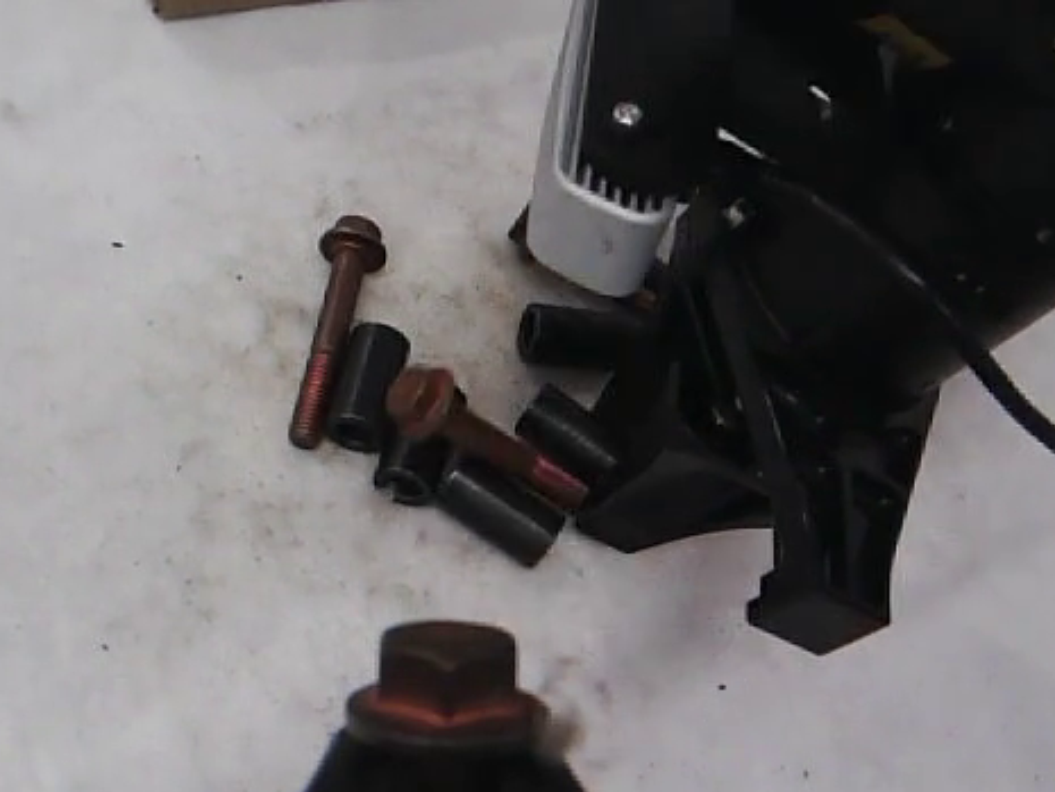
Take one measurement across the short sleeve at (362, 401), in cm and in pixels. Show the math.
True size ≈ 3.7 cm
Edge pixels: (349, 447), (384, 325)
Apparent size = sqrt((384 - 349)^2 + (447 - 325)^2) = 127 px
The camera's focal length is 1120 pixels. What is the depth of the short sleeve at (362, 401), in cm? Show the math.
Distance from the camera = focal length * true size / apparent size = 1120 * 3.7 / 127 = 32.6 cm
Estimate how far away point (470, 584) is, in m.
0.307
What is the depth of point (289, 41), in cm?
38.0
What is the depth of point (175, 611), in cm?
28.1
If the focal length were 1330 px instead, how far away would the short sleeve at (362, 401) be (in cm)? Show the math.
Distance from the camera = focal length * true size / apparent size = 1330 * 3.7 / 127 = 38.7 cm
